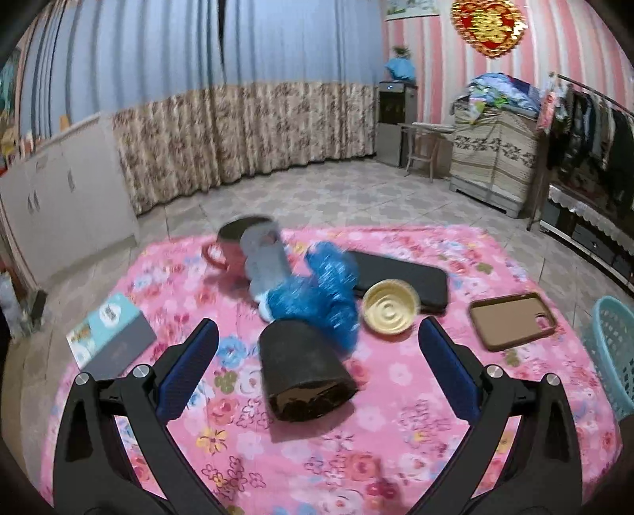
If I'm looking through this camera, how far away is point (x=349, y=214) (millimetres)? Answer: around 1586 mm
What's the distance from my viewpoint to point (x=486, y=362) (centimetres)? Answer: around 19.9 cm
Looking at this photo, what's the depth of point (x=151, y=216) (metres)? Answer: around 1.721 m
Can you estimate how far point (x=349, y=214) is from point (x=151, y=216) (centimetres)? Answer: around 161.8 cm
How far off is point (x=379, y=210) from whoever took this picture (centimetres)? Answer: around 162.4 cm
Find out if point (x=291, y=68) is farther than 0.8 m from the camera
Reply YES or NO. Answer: YES
